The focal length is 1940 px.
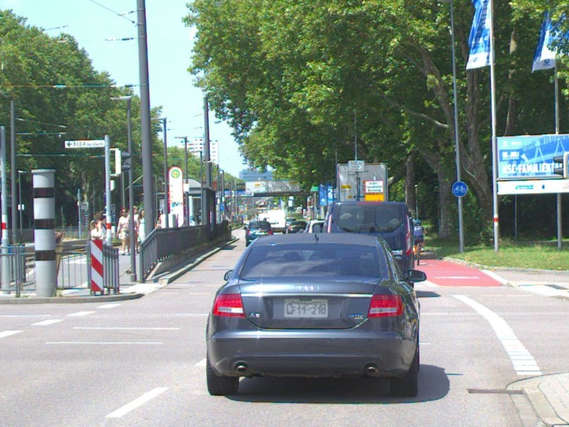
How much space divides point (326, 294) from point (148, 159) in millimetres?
33614

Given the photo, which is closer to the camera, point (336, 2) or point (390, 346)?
point (390, 346)

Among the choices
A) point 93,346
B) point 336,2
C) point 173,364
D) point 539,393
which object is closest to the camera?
point 539,393

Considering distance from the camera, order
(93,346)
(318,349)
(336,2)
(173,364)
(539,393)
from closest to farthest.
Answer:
(318,349)
(539,393)
(173,364)
(93,346)
(336,2)

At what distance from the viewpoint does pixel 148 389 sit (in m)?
17.7

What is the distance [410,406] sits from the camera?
53.0 ft

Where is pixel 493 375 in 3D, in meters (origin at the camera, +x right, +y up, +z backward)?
(2.10, -1.61, -19.39)

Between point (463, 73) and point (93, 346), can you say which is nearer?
point (93, 346)

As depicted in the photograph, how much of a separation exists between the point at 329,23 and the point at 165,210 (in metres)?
17.1

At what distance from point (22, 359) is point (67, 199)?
16378 mm

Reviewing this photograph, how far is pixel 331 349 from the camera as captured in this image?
1559 cm

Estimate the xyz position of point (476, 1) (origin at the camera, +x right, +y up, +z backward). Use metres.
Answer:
(7.85, 8.60, -79.18)

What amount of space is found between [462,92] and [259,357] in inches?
2481

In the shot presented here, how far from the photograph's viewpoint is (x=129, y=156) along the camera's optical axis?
4495cm

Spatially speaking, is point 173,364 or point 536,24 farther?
point 536,24

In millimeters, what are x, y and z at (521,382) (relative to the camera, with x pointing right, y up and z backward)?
(2291, -1622, -18677)

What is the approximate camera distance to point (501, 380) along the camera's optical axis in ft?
62.2

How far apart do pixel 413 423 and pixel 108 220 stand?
29117 millimetres

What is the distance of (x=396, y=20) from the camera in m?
74.1

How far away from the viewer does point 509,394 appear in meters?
17.5

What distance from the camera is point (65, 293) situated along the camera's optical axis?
124 ft

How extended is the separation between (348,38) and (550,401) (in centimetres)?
5911

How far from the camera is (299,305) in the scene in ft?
52.0
